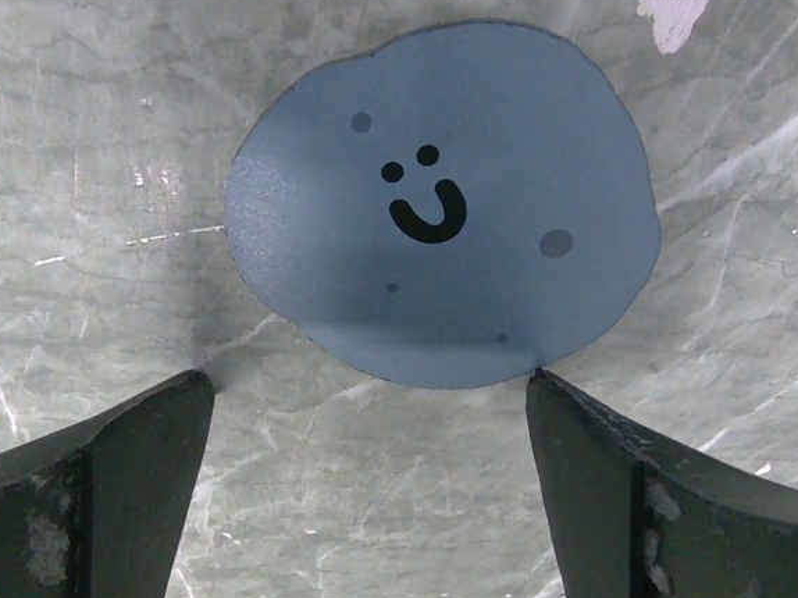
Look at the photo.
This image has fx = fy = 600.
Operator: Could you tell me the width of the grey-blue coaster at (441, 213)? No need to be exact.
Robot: 84 millimetres
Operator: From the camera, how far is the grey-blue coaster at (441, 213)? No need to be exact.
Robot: 118 millimetres
